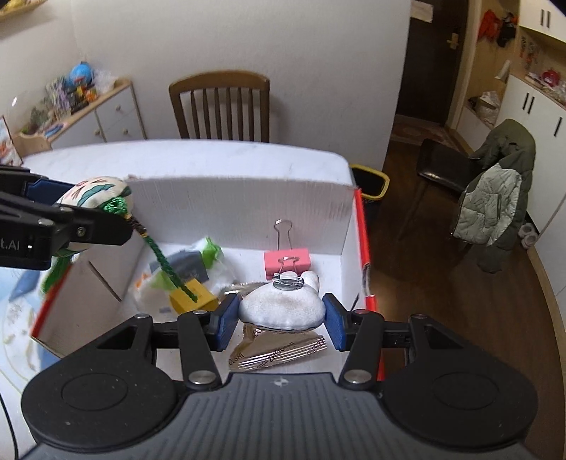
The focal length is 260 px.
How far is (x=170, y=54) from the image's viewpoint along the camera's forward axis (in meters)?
0.923

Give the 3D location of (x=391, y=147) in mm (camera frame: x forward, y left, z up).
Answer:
(2041, -946, 761)

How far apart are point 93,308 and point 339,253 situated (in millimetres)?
299

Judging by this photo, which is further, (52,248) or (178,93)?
(178,93)

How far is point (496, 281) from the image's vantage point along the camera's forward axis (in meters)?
1.119

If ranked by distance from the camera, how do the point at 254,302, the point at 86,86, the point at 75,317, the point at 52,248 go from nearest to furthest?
the point at 52,248
the point at 254,302
the point at 75,317
the point at 86,86

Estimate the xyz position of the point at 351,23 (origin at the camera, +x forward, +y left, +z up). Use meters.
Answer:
(0.766, -0.281, 0.837)

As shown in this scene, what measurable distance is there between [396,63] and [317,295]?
1.139 meters

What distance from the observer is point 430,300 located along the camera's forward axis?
3.609 feet

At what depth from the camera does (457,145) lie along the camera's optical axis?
211.9 cm

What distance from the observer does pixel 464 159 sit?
110.9 cm

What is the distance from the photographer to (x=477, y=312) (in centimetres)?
102.1

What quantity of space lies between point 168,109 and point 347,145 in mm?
914

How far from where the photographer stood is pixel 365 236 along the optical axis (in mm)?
209

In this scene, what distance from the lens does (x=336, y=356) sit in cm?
24.3

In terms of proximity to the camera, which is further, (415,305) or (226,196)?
(415,305)

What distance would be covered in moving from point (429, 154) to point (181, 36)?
50.51 inches
